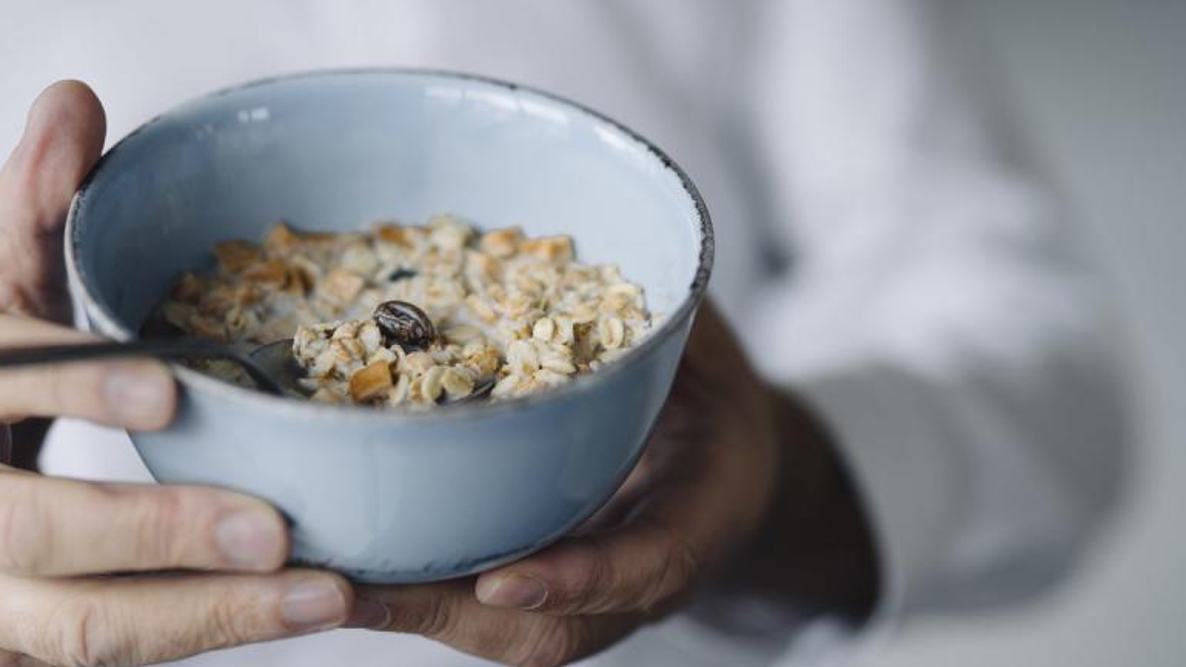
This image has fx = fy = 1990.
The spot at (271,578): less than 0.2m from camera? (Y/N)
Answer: N.
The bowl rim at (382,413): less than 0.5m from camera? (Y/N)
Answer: Y.
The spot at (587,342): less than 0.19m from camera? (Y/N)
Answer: N.
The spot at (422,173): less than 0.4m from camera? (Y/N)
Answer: N.
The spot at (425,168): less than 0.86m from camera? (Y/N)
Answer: Y.
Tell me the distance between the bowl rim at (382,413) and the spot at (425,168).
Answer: Approximately 5.3in.
